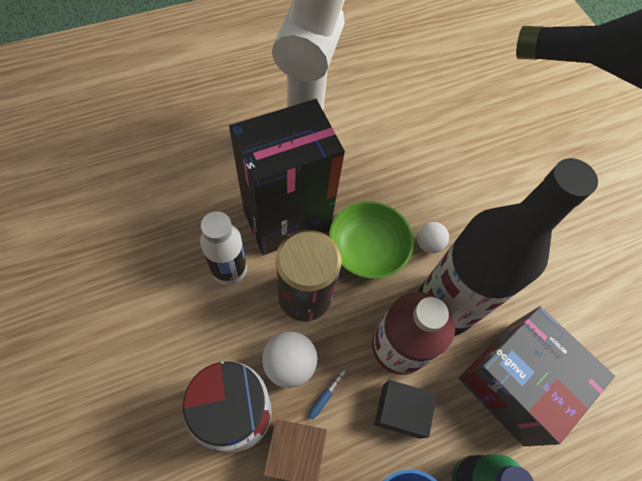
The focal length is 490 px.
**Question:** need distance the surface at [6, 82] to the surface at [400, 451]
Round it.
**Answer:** ~73 cm.

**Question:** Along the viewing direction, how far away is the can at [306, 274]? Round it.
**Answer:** ~48 cm.

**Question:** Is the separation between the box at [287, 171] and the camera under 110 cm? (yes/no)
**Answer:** Yes.

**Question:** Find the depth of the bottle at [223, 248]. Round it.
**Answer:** ~51 cm.

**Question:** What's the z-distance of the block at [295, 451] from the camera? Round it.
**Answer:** ~48 cm.

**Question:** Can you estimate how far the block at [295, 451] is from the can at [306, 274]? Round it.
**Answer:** ~17 cm.

